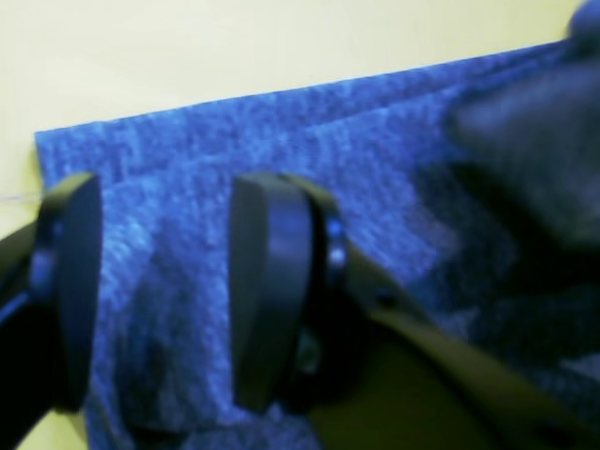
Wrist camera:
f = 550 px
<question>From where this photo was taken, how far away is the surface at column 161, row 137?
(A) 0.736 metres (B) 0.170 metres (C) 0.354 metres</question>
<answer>B</answer>
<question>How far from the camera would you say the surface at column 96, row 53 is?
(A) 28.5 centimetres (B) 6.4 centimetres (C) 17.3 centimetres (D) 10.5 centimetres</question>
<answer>C</answer>
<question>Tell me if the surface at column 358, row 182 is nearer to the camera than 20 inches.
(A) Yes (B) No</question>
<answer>A</answer>
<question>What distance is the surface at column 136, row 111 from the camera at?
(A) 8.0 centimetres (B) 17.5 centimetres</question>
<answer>B</answer>
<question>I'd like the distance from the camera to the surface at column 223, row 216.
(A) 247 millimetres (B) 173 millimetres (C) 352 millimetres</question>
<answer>B</answer>
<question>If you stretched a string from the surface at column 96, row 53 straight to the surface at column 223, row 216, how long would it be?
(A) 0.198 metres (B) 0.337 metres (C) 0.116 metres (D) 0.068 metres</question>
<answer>D</answer>
